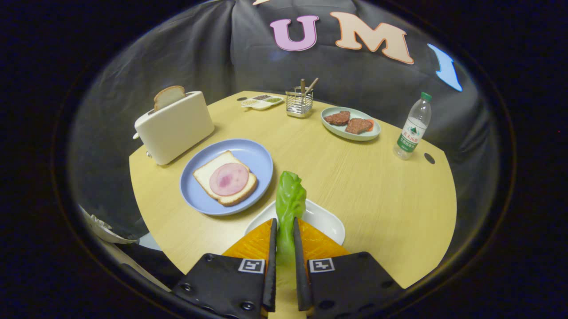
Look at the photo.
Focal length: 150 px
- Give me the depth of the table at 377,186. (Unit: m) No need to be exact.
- The distance from the camera to the table at 377,186 is 0.28 m.
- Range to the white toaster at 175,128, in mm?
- In camera coordinates, the white toaster at 175,128 has a depth of 296 mm.
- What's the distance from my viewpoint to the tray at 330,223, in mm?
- Measured from the camera, the tray at 330,223 is 222 mm away.
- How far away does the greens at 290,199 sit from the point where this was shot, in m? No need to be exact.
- The depth of the greens at 290,199 is 0.16 m.
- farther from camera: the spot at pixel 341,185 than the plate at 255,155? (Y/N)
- N
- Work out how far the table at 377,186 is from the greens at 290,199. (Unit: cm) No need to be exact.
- Measured point to point, the table at 377,186 and the greens at 290,199 are 24 cm apart.
